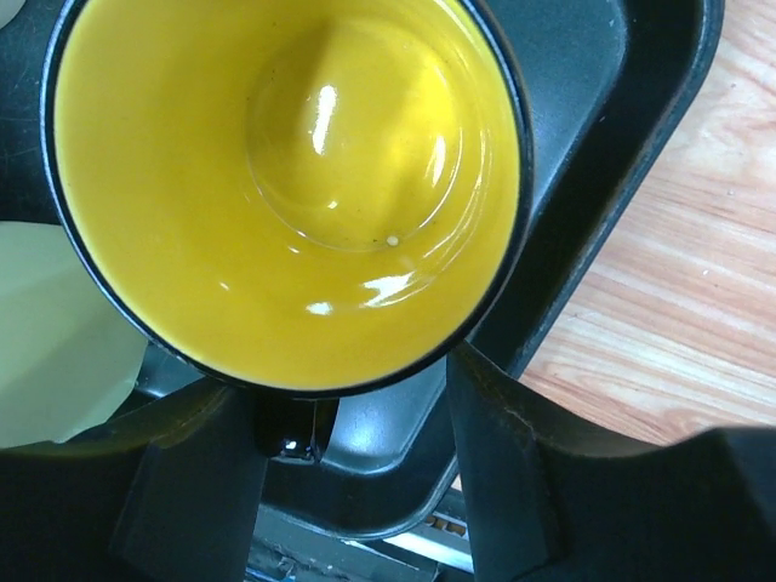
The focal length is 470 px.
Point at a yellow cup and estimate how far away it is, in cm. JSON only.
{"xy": [289, 181], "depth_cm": 13.2}
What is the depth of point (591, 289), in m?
0.17
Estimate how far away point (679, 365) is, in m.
0.18
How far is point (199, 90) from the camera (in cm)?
10.8
